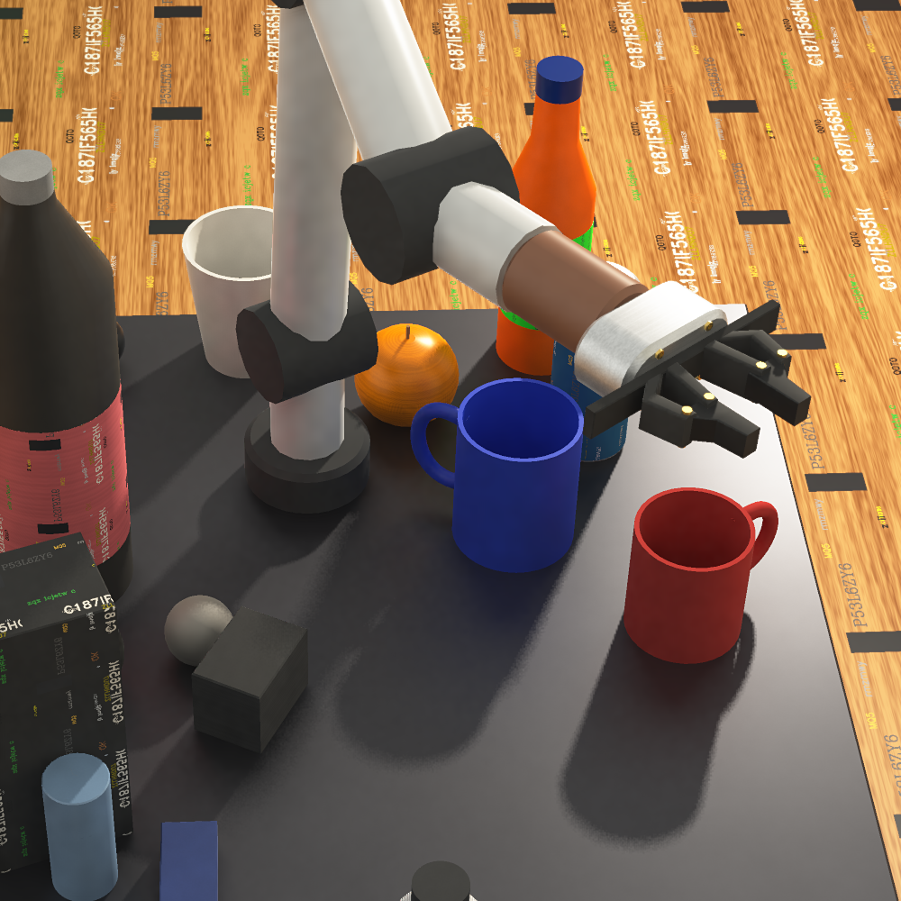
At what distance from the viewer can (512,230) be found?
1204 millimetres

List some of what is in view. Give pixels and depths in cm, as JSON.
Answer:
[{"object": "cylinder", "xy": [80, 826], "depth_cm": 134.8}, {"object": "ball", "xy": [195, 627], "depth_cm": 149.7}]

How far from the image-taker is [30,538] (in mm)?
1503

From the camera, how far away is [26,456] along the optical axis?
57.39 inches

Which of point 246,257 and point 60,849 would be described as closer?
point 60,849

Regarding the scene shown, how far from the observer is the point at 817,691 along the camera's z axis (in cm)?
152.8

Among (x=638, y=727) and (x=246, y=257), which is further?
(x=246, y=257)

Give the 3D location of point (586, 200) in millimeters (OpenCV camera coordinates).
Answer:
(89, -164, 1653)

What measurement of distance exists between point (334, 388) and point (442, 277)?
1.246 metres

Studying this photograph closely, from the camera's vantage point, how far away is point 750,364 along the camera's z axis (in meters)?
1.156

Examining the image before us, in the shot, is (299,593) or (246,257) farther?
(246,257)

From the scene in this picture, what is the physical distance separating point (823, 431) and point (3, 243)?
1.420 meters

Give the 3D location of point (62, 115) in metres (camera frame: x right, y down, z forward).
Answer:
(-0.465, -0.402, 3.027)

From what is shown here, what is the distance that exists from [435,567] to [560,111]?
302mm

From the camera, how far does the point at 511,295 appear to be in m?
1.202

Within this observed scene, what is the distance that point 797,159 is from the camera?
9.885ft

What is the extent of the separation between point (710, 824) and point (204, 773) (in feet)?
0.964

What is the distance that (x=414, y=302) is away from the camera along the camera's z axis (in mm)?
2786
